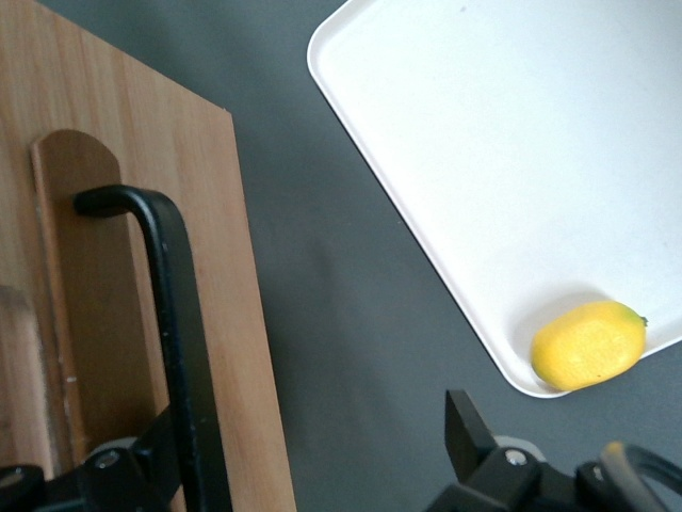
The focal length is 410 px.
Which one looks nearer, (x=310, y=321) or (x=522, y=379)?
(x=522, y=379)

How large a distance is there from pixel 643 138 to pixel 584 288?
12.3cm

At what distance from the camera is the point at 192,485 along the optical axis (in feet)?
0.36

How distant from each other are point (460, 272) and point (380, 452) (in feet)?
0.62

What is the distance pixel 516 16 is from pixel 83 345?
378 mm

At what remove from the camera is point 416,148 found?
1.193ft

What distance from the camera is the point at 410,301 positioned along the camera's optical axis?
14.69 inches

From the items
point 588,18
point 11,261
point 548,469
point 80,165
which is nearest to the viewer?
point 548,469

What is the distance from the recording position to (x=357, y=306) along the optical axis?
0.39 m

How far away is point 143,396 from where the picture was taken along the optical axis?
145mm

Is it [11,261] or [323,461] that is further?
[323,461]

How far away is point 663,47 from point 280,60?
319 mm

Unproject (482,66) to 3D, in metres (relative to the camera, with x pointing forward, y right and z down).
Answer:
(0.344, 0.115, -0.160)

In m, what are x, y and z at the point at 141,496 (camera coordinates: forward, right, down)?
(0.079, -0.040, 0.047)

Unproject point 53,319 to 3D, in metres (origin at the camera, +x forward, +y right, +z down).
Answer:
(0.126, -0.090, 0.019)

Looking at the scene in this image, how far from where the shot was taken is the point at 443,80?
35.4 cm

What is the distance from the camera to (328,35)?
1.253 ft

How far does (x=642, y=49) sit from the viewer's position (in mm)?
308

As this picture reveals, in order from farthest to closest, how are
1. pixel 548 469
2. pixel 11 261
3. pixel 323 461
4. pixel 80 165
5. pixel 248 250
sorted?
pixel 323 461 → pixel 248 250 → pixel 80 165 → pixel 11 261 → pixel 548 469

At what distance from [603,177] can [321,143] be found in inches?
9.54

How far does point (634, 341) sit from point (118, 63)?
13.73 inches

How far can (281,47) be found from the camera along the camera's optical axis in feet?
1.32

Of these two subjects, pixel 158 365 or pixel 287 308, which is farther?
pixel 287 308
